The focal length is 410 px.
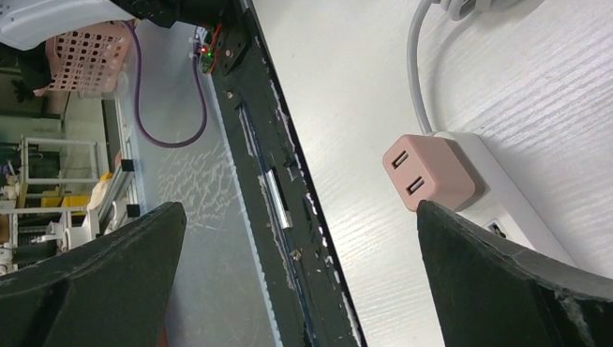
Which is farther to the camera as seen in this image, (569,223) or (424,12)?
(424,12)

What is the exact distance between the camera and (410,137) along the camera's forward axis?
222 millimetres

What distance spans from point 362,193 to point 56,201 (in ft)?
15.623

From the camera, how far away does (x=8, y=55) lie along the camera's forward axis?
539mm

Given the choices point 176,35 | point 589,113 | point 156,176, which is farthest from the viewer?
point 156,176

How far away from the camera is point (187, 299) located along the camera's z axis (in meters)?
0.634

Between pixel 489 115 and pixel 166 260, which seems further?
pixel 489 115

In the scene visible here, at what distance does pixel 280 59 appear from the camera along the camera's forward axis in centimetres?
45.0

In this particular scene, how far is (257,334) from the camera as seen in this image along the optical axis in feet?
1.547

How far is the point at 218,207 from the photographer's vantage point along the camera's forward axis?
0.554 meters

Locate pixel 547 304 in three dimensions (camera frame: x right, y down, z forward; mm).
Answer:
(42, 23, 71)

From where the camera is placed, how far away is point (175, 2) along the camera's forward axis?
0.480m

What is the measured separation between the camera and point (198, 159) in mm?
609

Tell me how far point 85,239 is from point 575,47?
1.082m

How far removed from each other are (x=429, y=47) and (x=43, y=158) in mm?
5146

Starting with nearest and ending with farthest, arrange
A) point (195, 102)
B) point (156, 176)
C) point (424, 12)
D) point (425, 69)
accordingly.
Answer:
1. point (424, 12)
2. point (425, 69)
3. point (195, 102)
4. point (156, 176)

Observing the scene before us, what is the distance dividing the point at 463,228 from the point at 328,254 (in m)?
0.276

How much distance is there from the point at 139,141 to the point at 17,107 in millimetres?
4886

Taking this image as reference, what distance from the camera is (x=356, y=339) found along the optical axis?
352 mm

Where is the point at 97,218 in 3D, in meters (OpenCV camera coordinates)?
(-0.527, 0.114, 1.017)

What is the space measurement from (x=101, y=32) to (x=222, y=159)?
19.84 inches

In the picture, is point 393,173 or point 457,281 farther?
point 393,173

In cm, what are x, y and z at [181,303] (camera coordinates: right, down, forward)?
(-20.1, 20.8, 65.1)
